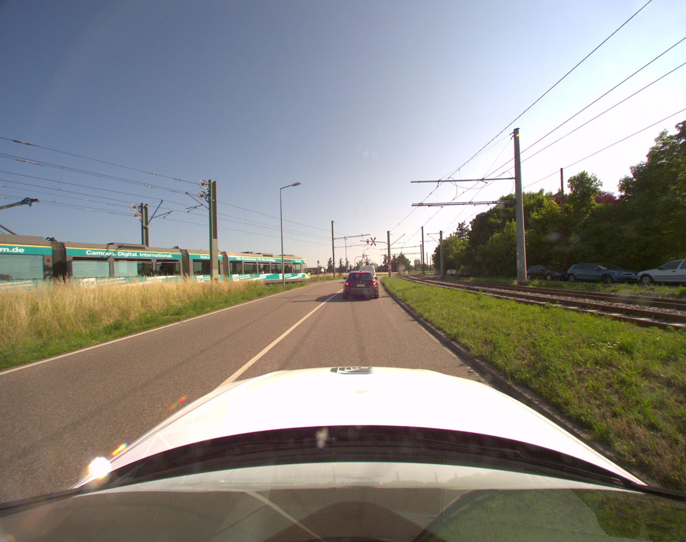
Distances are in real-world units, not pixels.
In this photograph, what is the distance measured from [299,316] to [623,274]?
2114 centimetres

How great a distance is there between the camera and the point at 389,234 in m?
40.6

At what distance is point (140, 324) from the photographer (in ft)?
23.8

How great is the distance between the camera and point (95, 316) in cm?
736

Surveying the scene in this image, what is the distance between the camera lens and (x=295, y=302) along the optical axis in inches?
489

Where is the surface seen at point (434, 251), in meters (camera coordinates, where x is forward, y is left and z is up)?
(70.40, -23.71, 4.87)

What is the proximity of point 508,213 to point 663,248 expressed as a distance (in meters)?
23.9

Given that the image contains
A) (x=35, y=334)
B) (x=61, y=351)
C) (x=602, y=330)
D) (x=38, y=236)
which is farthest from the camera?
(x=38, y=236)

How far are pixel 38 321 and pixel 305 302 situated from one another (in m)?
8.20

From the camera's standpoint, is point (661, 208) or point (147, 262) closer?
point (147, 262)

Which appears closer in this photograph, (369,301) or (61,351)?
(61,351)

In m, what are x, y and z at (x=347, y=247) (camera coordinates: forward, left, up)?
(46.07, 0.13, 3.95)

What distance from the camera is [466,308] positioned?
7058mm

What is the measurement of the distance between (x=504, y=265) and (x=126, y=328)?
3736 centimetres

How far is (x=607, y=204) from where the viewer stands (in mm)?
25303

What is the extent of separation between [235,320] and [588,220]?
27.9 metres

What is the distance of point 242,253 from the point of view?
24824mm

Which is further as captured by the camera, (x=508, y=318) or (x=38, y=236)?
(x=38, y=236)

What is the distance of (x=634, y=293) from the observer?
10.3 meters

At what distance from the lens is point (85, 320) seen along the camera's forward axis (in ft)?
23.4

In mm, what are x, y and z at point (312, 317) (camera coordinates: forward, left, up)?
(8311, 1140, -1540)

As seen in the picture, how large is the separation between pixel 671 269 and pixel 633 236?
629 cm

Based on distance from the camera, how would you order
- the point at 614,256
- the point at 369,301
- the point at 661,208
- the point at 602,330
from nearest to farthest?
1. the point at 602,330
2. the point at 369,301
3. the point at 661,208
4. the point at 614,256
